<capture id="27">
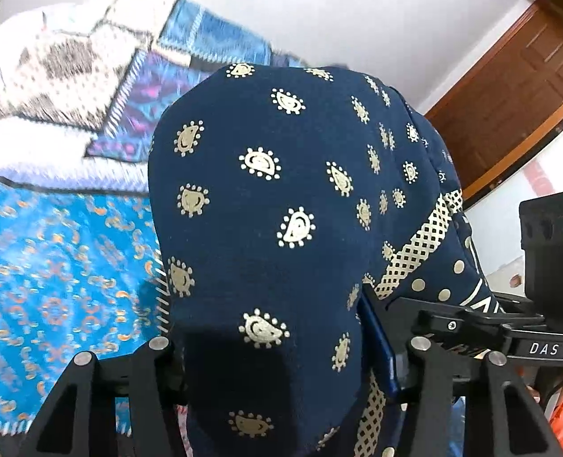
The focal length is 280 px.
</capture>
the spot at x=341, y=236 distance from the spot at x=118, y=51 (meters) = 0.52
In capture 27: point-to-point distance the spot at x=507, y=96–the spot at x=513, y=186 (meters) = 0.99
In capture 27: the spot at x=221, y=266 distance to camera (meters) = 0.08
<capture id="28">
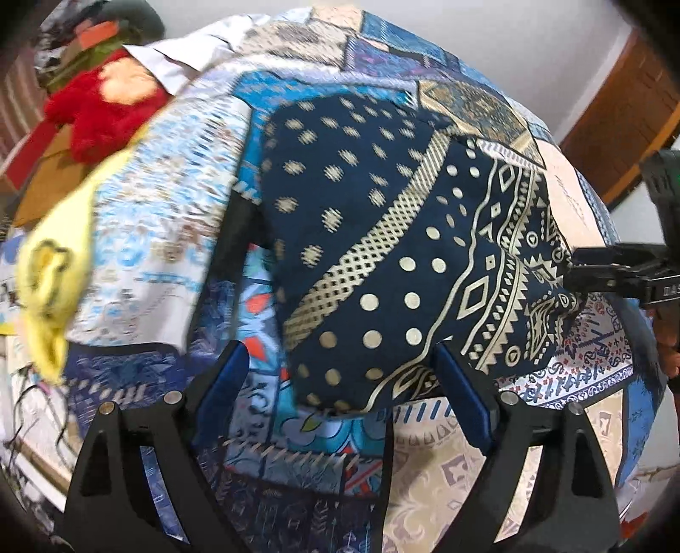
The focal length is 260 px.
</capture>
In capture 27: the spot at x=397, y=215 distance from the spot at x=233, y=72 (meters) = 0.10
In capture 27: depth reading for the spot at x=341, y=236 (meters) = 0.09
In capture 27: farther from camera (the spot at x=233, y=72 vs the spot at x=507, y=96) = spot at x=507, y=96
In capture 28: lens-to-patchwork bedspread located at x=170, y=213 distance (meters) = 0.14
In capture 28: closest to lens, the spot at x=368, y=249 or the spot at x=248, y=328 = spot at x=368, y=249
